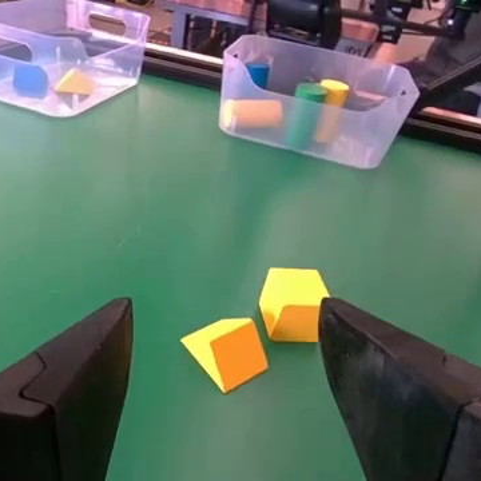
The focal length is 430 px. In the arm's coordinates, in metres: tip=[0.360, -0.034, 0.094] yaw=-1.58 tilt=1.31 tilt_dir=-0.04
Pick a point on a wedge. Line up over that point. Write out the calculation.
Wedge: pixel (226, 350)
Spot straight below the gripper: below the image
Offset right in the image: about 0.019 m
Offset up in the image: about 0.069 m
Image right, in the arm's axes = (cos(yaw), sin(yaw)) = (cos(-1.58), sin(-1.58)) = (-0.009, -1.000)
Image up, in the arm's axes = (-sin(yaw), cos(yaw)) = (1.000, -0.009)
Move = offset right * image right + offset up * image up = 0.019 * (-0.009, -1.000) + 0.069 * (1.000, -0.009) = (0.069, -0.020) m
New position = tip + move = (0.360, -0.034) + (0.069, -0.020) = (0.429, -0.054) m
Distance to move = sqrt(0.069^2 + (-0.020)^2) = 0.072 m
Lined up before the move (within 0.02 m)? 0.072 >= 0.02, so no
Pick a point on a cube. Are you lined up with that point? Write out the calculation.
Cube: pixel (291, 301)
Spot straight below the gripper: below the image
Offset right in the image: about 0.054 m
Offset up in the image: about 0.095 m
Image right, in the arm's axes = (cos(yaw), sin(yaw)) = (cos(-1.58), sin(-1.58)) = (-0.009, -1.000)
Image up, in the arm's axes = (-sin(yaw), cos(yaw)) = (1.000, -0.009)
Move = offset right * image right + offset up * image up = 0.054 * (-0.009, -1.000) + 0.095 * (1.000, -0.009) = (0.095, -0.055) m
New position = tip + move = (0.360, -0.034) + (0.095, -0.055) = (0.455, -0.089) m
Distance to move = sqrt(0.095^2 + (-0.055)^2) = 0.110 m
Lined up (within 0.02 m)? 0.110 >= 0.02, so no
